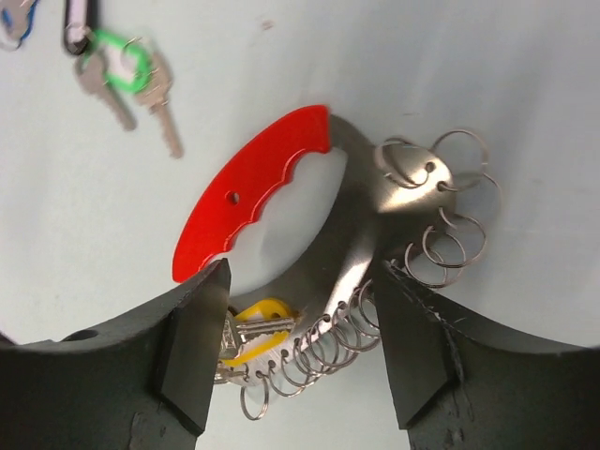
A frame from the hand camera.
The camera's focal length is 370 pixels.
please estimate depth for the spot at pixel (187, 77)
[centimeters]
It's about 18 cm away.
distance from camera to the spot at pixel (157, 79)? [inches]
I'd estimate 7 in.
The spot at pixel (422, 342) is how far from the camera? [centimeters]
The depth is 9 cm.
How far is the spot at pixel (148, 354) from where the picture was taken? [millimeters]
It's roughly 73 mm from the lens.
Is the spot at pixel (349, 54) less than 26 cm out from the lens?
yes
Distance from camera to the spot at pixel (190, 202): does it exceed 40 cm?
no
